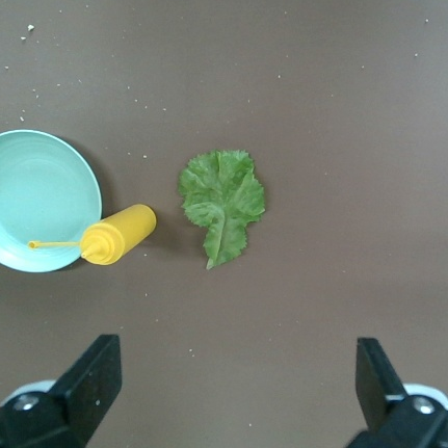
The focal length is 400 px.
Suppose someone mistakenly exchanged the positions of the yellow squeeze bottle at 107,239 and the green lettuce leaf. Would the yellow squeeze bottle at 107,239 end up on the right or left of the green lettuce leaf from this camera's view? Answer: right
To find the yellow squeeze bottle at 107,239 in the image after spotting the green lettuce leaf, should I look left or right? Answer: left
